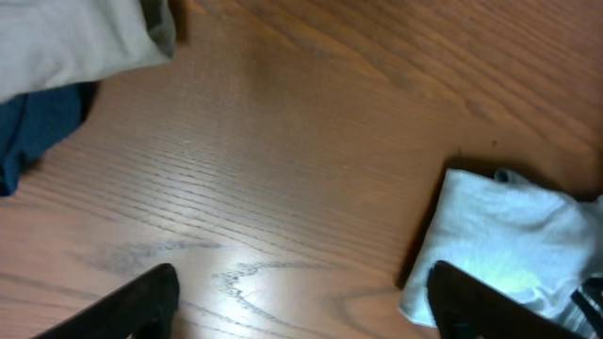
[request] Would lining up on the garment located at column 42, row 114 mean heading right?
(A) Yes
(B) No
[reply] (B) No
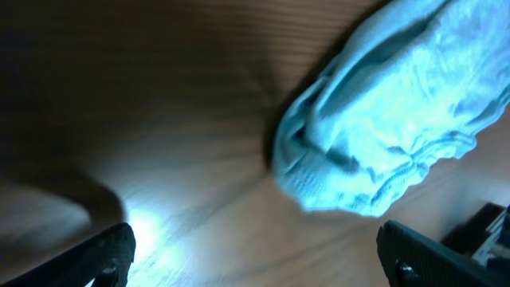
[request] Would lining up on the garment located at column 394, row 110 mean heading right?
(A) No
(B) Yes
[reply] (B) Yes
